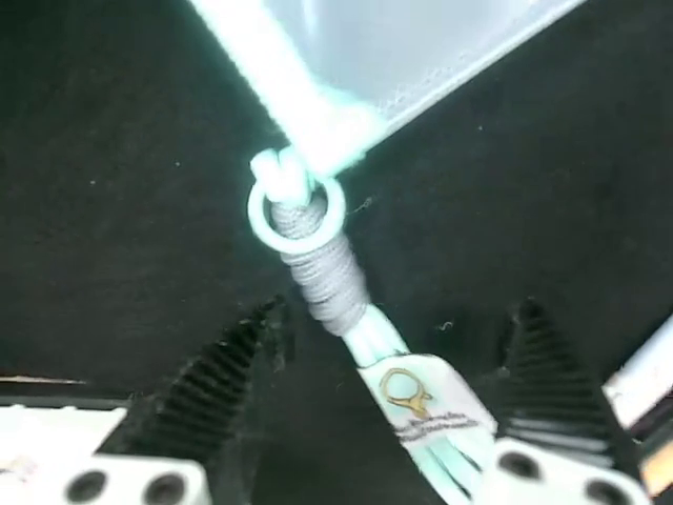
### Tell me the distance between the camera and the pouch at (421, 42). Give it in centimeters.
10.6 cm

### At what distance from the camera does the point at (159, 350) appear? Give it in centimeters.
13.9 cm

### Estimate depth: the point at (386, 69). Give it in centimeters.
10.9 cm

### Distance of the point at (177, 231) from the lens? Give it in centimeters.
12.5 cm

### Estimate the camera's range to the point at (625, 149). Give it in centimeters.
11.8 cm

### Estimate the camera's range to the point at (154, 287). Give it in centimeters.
13.1 cm

